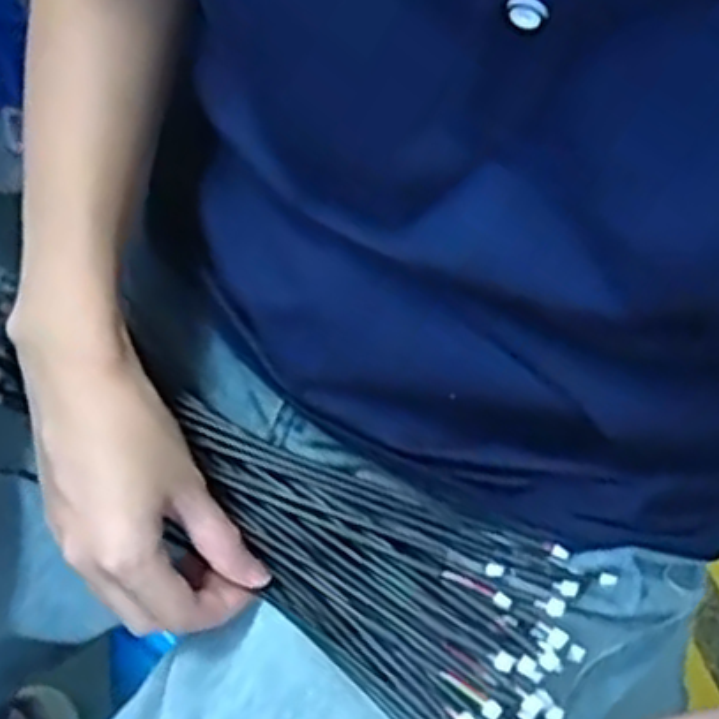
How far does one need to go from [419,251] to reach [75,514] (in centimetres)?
15.8

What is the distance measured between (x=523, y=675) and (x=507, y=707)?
15mm

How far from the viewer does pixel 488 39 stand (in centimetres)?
33.4

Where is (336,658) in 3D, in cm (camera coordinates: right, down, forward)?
(-0.9, 11.9, 43.8)

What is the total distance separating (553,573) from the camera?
44.6cm

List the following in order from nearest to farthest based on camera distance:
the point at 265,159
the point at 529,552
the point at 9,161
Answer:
1. the point at 265,159
2. the point at 529,552
3. the point at 9,161

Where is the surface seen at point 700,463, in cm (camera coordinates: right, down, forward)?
(12.9, 4.2, 44.9)

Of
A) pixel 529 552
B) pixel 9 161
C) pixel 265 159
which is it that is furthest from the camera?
pixel 9 161

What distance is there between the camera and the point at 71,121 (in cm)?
42.6

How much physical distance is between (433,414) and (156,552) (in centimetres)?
11.9

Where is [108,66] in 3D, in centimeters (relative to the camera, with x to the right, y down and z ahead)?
(-9.4, -10.7, 42.8)

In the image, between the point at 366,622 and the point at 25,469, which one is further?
the point at 25,469

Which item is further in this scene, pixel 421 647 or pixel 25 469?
pixel 25 469

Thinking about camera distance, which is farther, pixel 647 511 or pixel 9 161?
pixel 9 161

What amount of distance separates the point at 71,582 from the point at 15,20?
0.635 metres

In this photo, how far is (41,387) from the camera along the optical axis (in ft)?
1.362

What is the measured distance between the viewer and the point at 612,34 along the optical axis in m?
0.323

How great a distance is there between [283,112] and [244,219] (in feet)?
0.277

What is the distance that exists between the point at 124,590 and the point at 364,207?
163mm

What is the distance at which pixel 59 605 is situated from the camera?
20.11 inches

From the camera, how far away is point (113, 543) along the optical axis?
40.4 cm

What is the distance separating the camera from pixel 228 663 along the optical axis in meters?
0.446

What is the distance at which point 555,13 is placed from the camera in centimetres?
32.2
